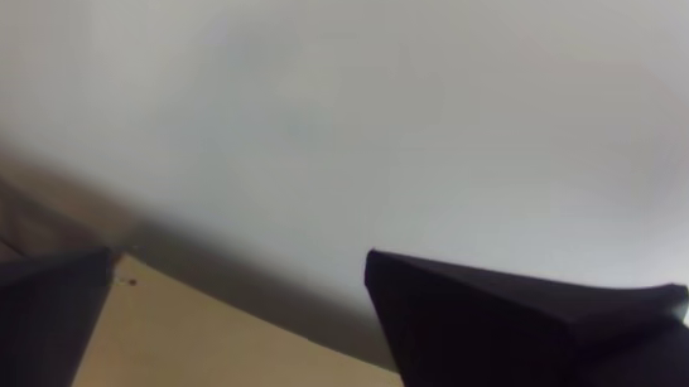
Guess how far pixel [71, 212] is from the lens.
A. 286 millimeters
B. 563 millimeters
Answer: B.
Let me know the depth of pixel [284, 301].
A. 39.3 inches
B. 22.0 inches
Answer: B.
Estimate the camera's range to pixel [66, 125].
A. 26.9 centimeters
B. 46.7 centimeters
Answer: B.
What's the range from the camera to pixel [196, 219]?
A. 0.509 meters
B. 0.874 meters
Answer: A.
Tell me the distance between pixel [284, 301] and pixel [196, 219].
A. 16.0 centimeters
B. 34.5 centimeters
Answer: A.
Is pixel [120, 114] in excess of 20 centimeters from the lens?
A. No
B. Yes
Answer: B.
